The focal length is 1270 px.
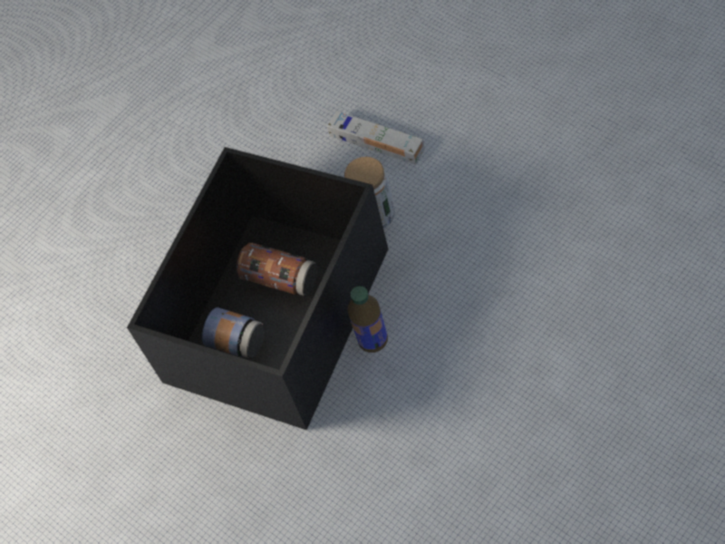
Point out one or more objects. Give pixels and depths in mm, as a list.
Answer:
- jar [276,269]: 2390 mm

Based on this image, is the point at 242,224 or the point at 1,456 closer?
the point at 1,456

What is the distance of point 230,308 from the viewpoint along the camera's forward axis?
2.441 metres

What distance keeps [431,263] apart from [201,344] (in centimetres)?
46.3

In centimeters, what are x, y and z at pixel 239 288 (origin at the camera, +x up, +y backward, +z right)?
(-3.2, -246.2, -23.7)

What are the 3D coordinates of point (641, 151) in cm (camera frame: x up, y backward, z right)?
(23.4, -248.9, 54.4)

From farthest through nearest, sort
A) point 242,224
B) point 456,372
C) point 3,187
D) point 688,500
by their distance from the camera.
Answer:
1. point 3,187
2. point 242,224
3. point 456,372
4. point 688,500

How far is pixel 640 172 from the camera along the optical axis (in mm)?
2465

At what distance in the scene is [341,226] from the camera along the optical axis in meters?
2.436

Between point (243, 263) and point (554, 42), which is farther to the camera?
point (554, 42)

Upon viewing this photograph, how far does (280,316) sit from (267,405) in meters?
0.220

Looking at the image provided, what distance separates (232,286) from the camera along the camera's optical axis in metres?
2.466

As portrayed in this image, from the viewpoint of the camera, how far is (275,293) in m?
2.444

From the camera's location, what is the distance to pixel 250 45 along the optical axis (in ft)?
9.127

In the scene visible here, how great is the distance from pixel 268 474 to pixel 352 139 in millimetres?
725

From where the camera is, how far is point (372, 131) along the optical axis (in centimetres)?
256.9

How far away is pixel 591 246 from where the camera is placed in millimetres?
2397

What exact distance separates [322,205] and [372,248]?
128 mm
